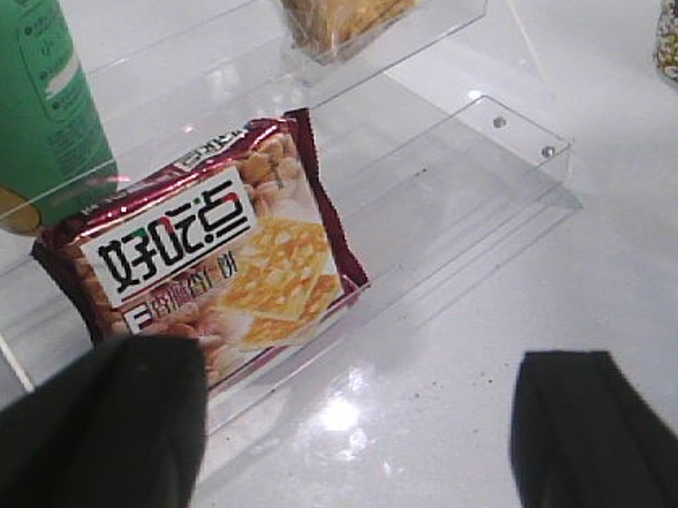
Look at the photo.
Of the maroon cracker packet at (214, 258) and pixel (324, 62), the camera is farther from pixel (324, 62).
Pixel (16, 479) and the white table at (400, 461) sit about 341 mm from each other.
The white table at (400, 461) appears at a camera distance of 405 mm.
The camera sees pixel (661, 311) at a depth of 453 mm.
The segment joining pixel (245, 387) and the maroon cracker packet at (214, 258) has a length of 88 mm.
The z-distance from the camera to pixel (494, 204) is 522 mm.
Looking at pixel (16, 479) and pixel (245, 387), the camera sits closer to pixel (16, 479).
